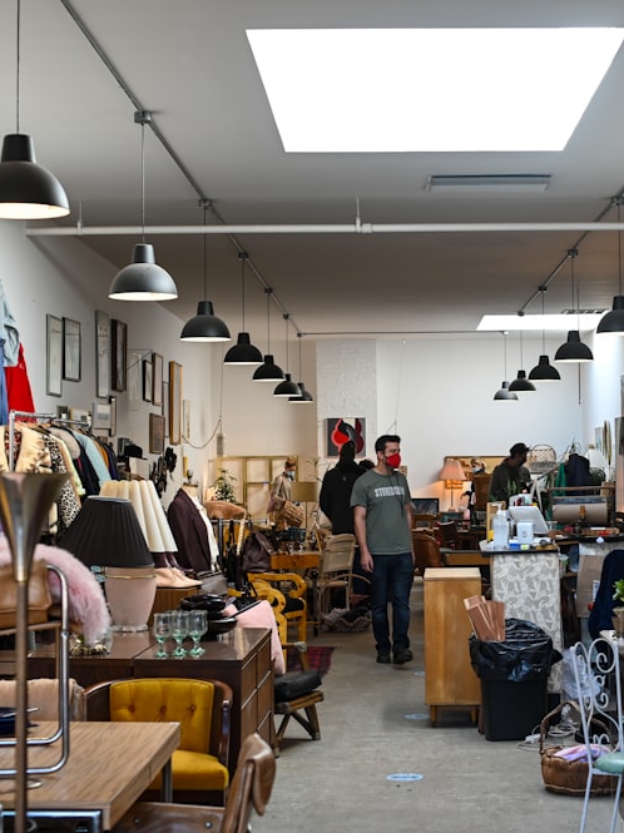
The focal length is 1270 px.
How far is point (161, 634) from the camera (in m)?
5.398
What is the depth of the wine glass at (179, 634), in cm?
537.5
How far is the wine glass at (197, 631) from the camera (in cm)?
539.5
